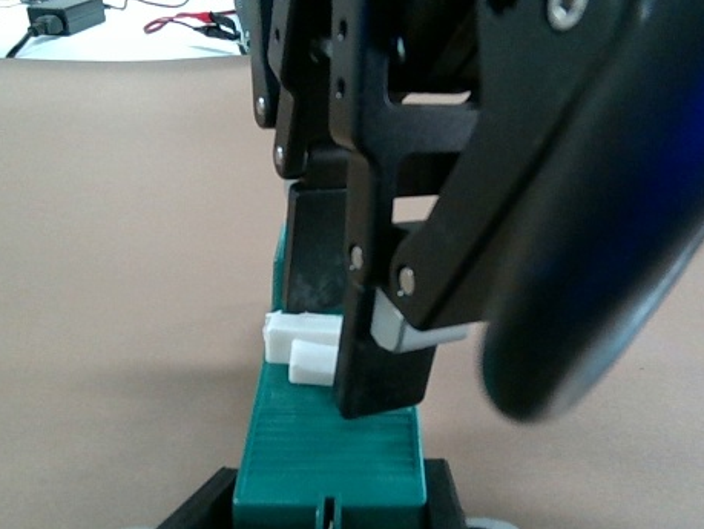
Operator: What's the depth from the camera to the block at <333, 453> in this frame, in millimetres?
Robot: 135
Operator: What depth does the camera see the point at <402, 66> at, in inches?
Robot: 4.1
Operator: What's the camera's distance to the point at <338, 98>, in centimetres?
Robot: 11.0
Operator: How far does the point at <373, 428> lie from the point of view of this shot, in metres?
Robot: 0.141
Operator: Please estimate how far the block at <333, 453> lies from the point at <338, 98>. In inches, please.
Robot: 3.0
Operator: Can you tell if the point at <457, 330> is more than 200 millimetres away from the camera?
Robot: no
